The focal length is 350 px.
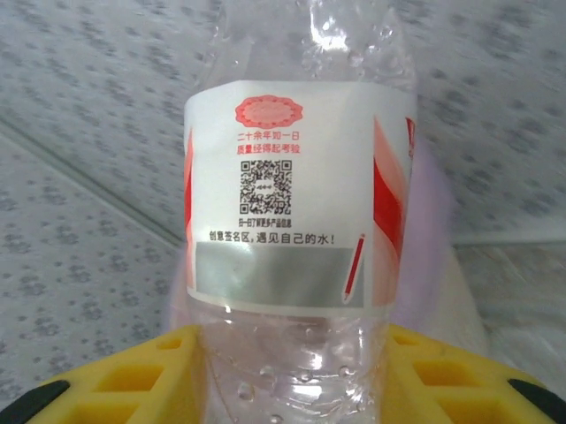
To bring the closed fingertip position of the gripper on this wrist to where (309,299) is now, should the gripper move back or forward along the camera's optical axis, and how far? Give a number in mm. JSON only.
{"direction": "back", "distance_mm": 19}

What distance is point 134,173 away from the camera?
2.305 ft

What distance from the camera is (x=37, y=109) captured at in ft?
1.99

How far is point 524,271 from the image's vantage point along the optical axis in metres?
0.45

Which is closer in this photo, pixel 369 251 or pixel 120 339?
pixel 369 251

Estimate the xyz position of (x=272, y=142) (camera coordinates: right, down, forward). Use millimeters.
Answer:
(-2, -15, 75)

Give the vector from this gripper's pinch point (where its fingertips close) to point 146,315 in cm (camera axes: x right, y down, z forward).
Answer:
(-33.9, 21.9, 75.0)

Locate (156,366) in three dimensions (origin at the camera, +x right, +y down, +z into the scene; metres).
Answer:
(-0.026, 0.032, 0.070)

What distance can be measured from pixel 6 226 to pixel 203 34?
0.56 meters

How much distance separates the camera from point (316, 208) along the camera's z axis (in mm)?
74

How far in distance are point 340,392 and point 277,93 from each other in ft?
0.23

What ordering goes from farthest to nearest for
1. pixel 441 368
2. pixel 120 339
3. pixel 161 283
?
pixel 161 283 → pixel 120 339 → pixel 441 368

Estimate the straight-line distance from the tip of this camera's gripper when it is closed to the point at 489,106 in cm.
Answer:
36.5

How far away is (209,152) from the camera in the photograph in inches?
3.18

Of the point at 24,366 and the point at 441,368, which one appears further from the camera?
the point at 24,366

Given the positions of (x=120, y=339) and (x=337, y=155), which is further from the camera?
(x=120, y=339)

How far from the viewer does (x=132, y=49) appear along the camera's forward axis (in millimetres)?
427

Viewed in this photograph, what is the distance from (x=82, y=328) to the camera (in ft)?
2.40

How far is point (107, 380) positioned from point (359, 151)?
6.9cm

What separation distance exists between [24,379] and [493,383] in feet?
2.75

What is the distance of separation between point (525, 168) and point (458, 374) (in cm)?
42.8

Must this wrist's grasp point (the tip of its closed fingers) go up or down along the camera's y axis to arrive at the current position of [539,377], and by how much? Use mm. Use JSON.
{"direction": "down", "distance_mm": 148}

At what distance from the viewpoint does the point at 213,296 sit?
8.0 cm

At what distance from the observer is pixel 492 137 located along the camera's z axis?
0.38m

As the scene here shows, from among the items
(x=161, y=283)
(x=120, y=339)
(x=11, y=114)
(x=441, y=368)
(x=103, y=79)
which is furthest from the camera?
(x=161, y=283)

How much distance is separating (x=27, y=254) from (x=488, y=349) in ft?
2.62

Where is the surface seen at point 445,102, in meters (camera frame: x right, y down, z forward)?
(0.171, -0.117, 0.365)
